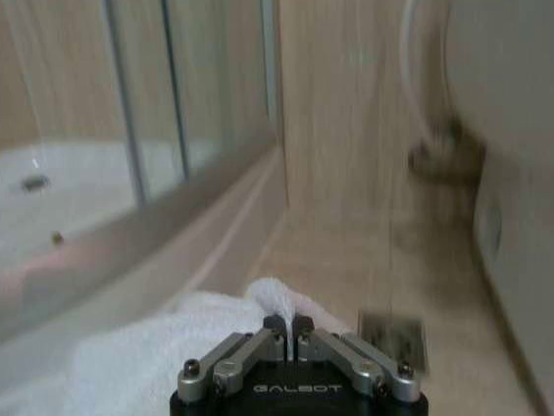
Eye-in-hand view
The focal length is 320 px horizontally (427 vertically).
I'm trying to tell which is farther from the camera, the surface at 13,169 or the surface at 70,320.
surface at 13,169
